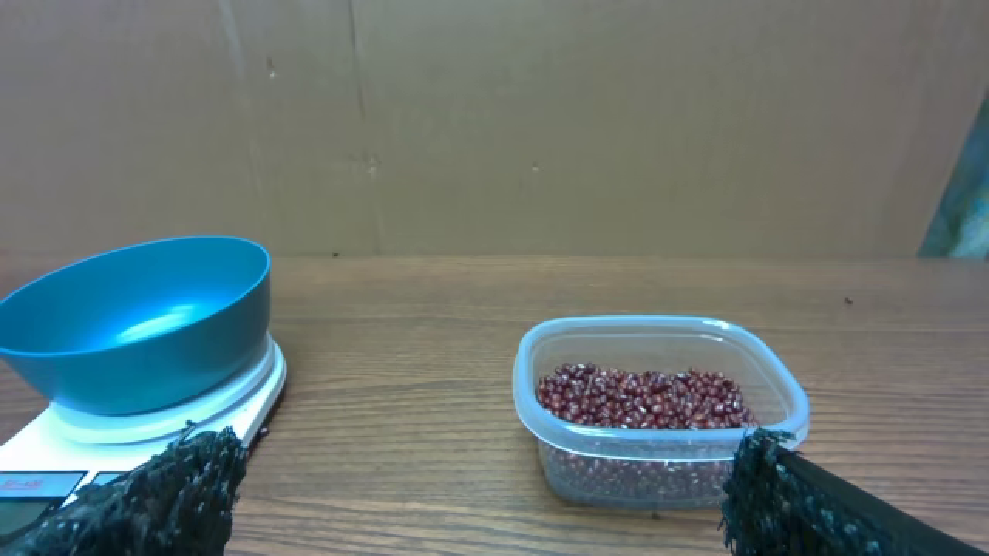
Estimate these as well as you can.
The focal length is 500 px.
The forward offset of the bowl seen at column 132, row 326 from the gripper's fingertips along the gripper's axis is 0.274 metres.
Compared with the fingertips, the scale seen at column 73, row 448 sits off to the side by 0.267 metres left.
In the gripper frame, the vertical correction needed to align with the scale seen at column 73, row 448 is 0.161 metres down.
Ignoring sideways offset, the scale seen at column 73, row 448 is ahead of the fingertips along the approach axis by 0.168 metres.
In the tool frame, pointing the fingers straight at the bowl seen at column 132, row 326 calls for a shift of 0.291 metres left and 0.133 metres down.
